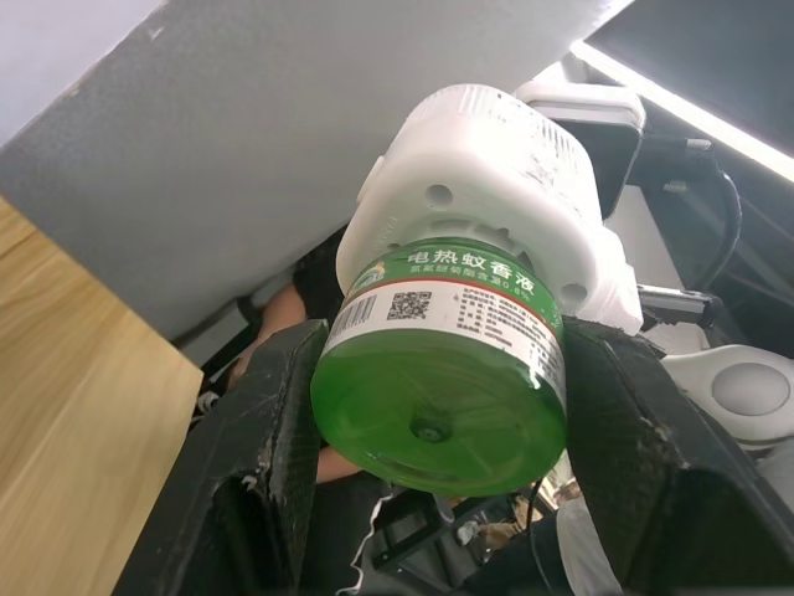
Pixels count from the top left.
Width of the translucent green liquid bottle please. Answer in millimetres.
The real-world width of the translucent green liquid bottle is close to 39 millimetres.
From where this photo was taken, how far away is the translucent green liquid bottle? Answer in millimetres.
From the lens, the translucent green liquid bottle is about 72 millimetres away.
